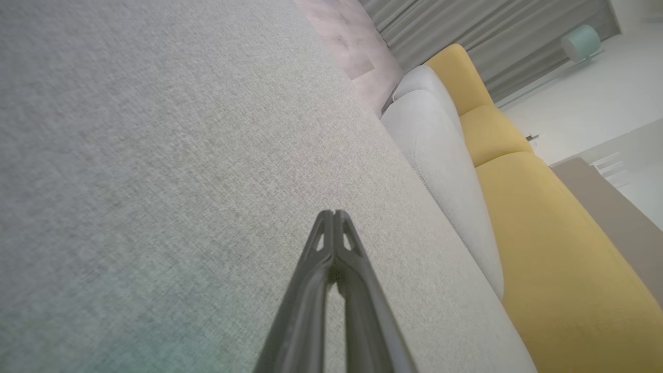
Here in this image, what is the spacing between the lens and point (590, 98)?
187.3cm

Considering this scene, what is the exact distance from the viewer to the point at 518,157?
138.0cm

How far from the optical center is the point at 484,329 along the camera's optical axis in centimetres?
31.2

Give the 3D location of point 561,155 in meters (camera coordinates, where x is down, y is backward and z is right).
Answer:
(-0.280, -1.604, 1.506)

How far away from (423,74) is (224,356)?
2.20 metres

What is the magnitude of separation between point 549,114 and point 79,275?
2899 millimetres

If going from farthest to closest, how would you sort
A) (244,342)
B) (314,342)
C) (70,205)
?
(244,342), (70,205), (314,342)

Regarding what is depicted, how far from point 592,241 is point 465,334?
850 mm

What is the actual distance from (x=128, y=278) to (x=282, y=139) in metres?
0.12

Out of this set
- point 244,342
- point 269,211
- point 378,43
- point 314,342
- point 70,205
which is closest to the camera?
point 314,342

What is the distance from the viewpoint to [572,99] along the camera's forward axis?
80.19 inches

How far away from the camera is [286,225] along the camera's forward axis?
155mm

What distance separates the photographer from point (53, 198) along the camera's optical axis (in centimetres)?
8.8

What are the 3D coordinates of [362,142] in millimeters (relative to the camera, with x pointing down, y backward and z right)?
(-62, -281, 35)

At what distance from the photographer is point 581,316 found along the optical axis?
629 millimetres

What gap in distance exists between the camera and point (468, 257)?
16.38 inches

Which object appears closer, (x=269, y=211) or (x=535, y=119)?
(x=269, y=211)

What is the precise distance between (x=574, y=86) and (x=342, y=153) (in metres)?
3.10

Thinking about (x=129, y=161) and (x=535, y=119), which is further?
(x=535, y=119)

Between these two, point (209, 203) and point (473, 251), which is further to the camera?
point (473, 251)

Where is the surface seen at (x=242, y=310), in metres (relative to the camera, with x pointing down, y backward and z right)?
(0.054, -0.121, -0.043)

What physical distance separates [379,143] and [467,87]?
2.57m

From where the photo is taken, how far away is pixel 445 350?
0.23 m
